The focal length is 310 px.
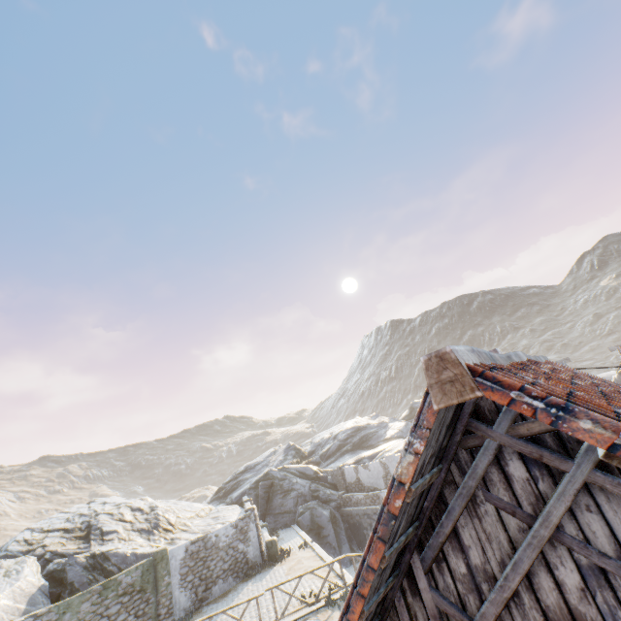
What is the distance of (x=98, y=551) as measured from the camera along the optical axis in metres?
16.6

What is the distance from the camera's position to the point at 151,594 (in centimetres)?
1464

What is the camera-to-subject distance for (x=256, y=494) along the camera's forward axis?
99.3ft

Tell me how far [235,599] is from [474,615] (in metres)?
18.7

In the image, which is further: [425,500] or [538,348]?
[538,348]

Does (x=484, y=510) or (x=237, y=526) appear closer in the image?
(x=484, y=510)

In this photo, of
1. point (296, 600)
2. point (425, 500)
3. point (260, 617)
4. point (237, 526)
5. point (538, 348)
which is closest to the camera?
point (425, 500)

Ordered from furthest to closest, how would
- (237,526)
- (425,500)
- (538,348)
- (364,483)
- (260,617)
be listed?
1. (538,348)
2. (364,483)
3. (237,526)
4. (260,617)
5. (425,500)

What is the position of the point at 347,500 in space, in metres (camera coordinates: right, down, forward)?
(3.23, 16.40, 26.84)

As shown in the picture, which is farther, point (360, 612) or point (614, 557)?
point (360, 612)

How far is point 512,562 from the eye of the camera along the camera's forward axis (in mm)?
2078

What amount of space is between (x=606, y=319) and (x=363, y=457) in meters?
77.3

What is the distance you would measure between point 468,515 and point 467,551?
25 cm

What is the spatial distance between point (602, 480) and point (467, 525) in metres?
0.93

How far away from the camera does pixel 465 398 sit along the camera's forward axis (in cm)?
179

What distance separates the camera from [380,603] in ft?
8.16

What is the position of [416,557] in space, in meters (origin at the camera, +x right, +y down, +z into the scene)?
(0.85, 1.97, 2.48)

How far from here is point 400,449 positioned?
97.9 ft

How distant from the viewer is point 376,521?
210cm

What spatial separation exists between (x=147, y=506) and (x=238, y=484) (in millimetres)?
12543

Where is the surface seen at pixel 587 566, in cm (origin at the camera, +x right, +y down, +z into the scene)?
(167, 154, 188)

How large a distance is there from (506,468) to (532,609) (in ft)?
2.79

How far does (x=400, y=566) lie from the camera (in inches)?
100.0
